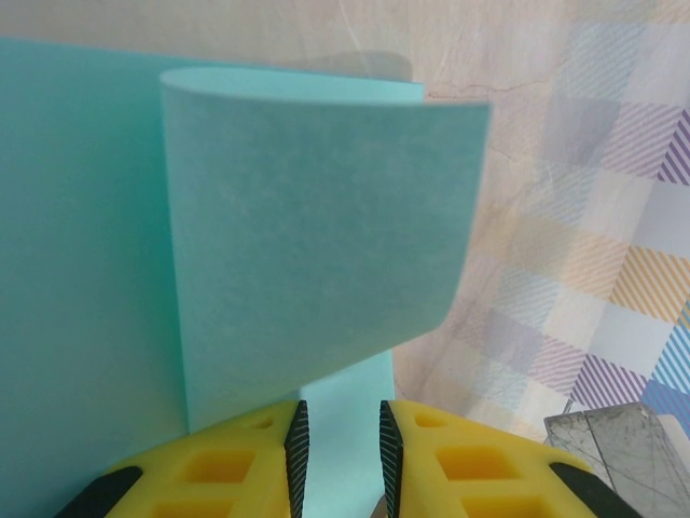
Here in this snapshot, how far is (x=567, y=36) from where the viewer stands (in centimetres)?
13.9

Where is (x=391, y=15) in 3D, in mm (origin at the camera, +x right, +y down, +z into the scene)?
(10, -44, 76)

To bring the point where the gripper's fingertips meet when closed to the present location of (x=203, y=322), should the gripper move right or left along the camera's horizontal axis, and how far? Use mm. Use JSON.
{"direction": "left", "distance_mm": 22}

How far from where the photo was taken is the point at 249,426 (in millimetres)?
75

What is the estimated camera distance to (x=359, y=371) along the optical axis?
0.353 feet

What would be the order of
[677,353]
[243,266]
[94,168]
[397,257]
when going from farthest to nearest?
1. [677,353]
2. [397,257]
3. [243,266]
4. [94,168]

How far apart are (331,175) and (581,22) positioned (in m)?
0.129

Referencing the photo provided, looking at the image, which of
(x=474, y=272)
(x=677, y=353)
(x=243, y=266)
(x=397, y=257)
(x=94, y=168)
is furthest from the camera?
(x=677, y=353)

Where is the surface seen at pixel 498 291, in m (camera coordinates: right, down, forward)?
(0.067, 0.013, 0.178)

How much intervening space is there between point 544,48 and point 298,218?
107 mm

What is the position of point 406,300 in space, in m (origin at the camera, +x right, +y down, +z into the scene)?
(0.019, 0.011, 0.115)

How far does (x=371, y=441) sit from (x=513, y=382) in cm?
17.9

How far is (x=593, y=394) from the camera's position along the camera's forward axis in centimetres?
64.3

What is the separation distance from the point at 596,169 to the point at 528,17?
15.6 cm

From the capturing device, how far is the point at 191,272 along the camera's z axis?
6.3 cm

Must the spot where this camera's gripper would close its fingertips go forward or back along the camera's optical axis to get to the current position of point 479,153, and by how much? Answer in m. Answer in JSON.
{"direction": "forward", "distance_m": 0.025}

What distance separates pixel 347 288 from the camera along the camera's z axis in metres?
0.090

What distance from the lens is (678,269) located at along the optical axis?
54.0 cm

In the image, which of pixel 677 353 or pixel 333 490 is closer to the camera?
pixel 333 490

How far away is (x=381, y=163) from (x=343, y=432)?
70 mm

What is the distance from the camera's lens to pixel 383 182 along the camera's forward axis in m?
0.086

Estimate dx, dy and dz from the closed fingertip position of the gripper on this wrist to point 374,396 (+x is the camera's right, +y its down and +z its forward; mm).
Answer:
(9, 2, 23)

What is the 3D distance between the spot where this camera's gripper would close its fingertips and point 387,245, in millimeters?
40

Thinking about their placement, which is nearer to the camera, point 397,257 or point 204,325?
point 204,325

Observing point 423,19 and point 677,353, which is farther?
point 677,353

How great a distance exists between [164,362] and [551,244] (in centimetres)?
20.6

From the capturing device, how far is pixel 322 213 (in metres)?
0.076
